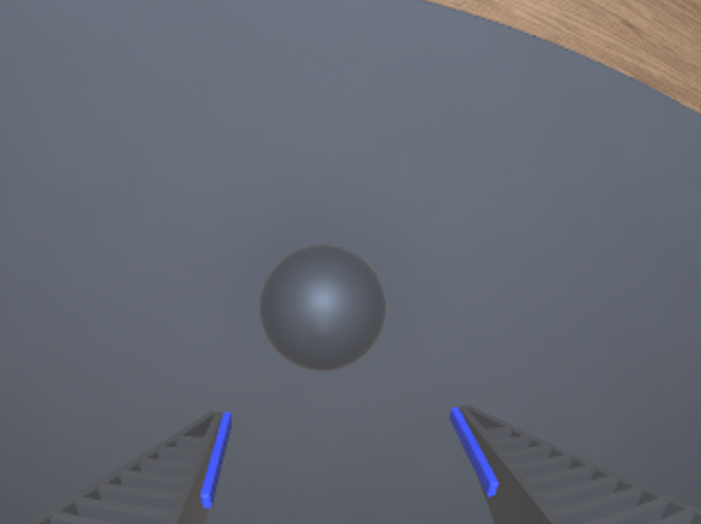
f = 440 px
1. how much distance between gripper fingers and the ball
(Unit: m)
The Euclidean distance from the gripper fingertips to the ball is 0.057m.
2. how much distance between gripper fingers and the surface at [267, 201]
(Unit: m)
The Euclidean distance from the gripper fingertips to the surface at [267, 201] is 0.124m.
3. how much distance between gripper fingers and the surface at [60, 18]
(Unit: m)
The Euclidean distance from the gripper fingertips to the surface at [60, 18] is 0.239m.
